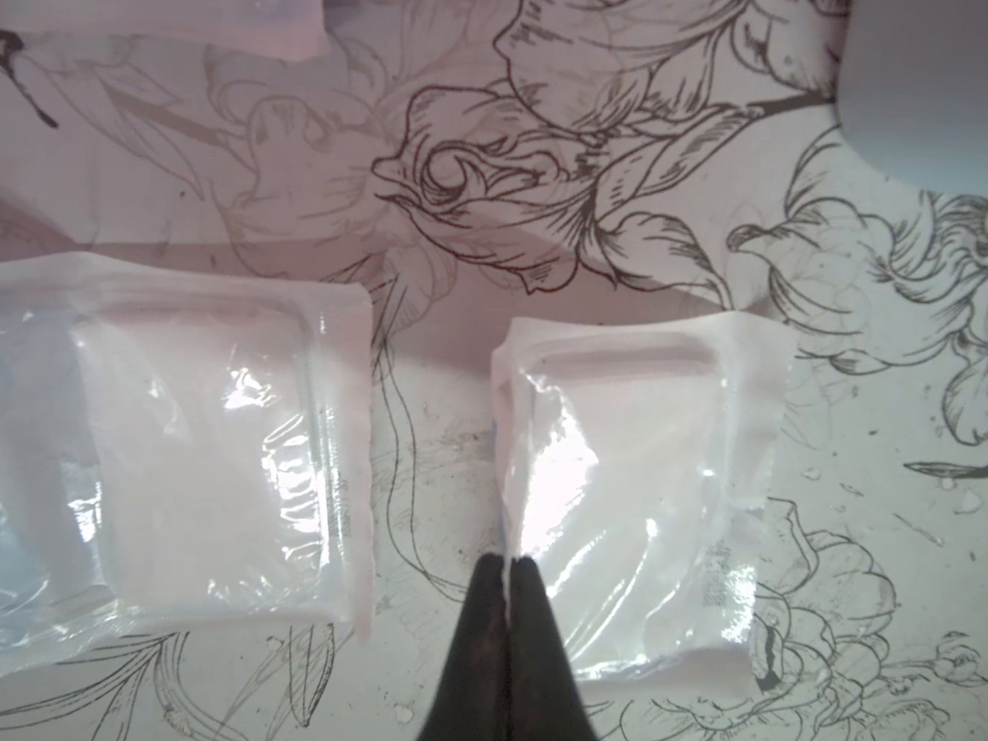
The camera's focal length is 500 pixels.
For the gauze packet located at column 635, row 415, the width is 7.3 cm.
